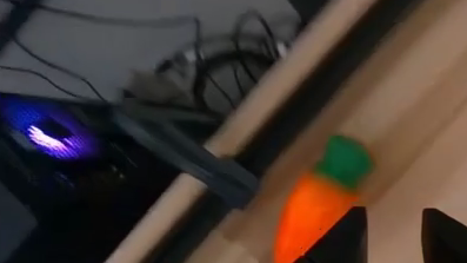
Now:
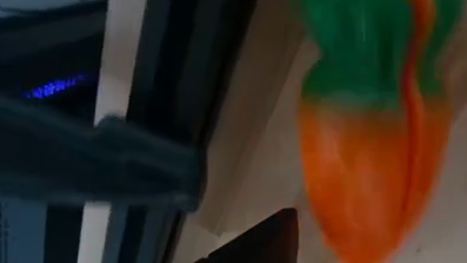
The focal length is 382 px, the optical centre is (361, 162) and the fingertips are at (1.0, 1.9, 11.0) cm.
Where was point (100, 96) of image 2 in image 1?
[213, 147]
